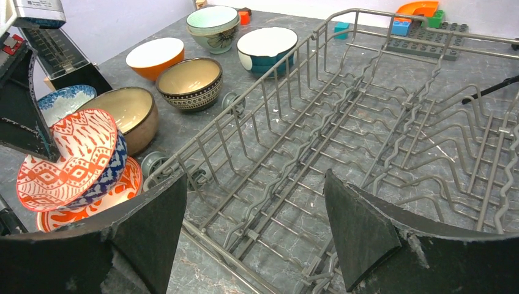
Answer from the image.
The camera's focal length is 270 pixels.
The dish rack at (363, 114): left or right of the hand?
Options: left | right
right
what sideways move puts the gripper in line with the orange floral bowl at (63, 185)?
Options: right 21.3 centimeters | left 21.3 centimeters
left 21.3 centimeters
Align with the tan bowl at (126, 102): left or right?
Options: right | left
left
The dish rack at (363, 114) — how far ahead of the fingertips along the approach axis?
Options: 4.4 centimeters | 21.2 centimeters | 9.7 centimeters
21.2 centimeters
